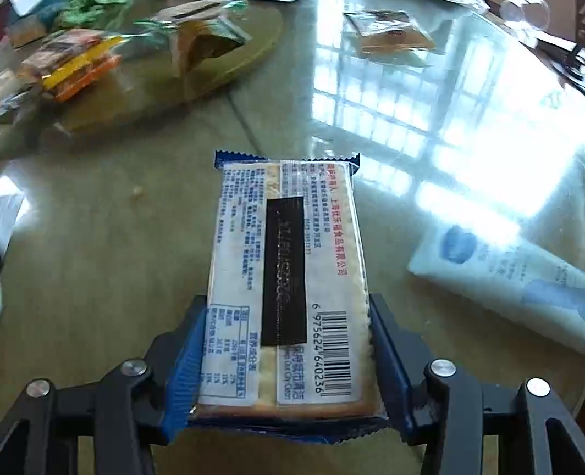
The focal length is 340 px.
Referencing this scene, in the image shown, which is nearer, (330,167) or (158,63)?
(330,167)

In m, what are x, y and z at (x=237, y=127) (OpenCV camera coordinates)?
(-0.039, -0.079, 0.231)

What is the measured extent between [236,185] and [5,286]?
0.18 m

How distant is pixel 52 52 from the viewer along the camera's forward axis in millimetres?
209

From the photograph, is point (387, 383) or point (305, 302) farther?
point (305, 302)

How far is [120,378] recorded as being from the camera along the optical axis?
0.07 metres

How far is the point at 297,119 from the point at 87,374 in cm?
21.0

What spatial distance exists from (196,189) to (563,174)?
0.27m

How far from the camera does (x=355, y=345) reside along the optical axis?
0.10 m

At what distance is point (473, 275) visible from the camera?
0.15 metres

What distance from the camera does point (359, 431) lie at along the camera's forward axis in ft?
0.33

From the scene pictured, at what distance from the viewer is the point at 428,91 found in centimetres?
25.0

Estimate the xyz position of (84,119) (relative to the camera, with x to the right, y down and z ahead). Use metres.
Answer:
(-0.164, -0.091, 0.220)

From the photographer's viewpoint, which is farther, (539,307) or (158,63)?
(158,63)

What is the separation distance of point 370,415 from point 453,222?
0.12m

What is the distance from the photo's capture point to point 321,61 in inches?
10.81

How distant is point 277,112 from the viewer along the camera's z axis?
23.8 centimetres

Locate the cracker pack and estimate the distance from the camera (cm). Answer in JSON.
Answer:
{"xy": [289, 280], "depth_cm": 11.4}
